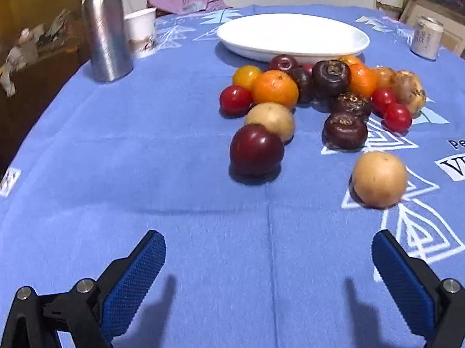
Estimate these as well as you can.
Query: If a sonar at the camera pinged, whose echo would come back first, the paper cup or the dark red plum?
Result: The dark red plum.
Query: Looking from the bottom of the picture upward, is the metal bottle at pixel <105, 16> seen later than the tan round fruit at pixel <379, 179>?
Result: Yes.
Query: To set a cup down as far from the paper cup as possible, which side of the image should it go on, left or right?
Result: Right.
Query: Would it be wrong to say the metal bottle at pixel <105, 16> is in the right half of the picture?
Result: Yes.
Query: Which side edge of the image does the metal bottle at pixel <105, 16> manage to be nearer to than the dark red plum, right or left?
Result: Left.
